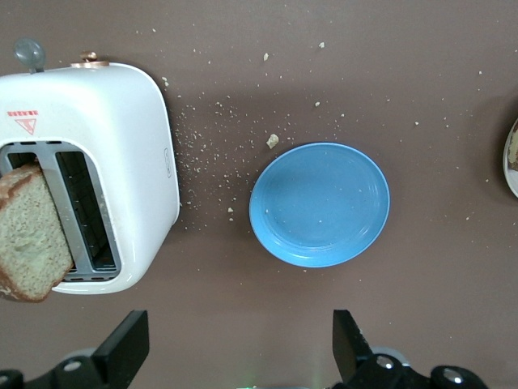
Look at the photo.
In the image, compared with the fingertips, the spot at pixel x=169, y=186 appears higher.
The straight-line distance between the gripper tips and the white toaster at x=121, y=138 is 20 cm.
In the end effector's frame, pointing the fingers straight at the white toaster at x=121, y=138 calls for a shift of 11 cm left and 11 cm up.
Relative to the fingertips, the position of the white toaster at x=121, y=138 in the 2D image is higher.
